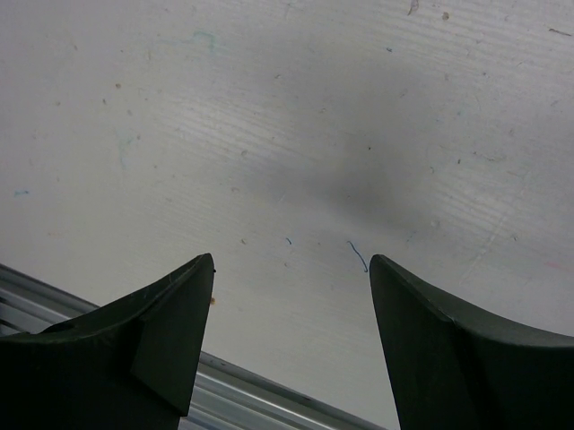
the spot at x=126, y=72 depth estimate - 20.7 centimeters.
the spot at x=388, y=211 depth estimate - 20.1 centimeters.
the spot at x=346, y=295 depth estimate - 23.1 centimeters.
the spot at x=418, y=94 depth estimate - 17.3 centimeters.
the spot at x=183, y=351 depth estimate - 10.9 centimeters.
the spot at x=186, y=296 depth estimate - 11.1 centimeters.
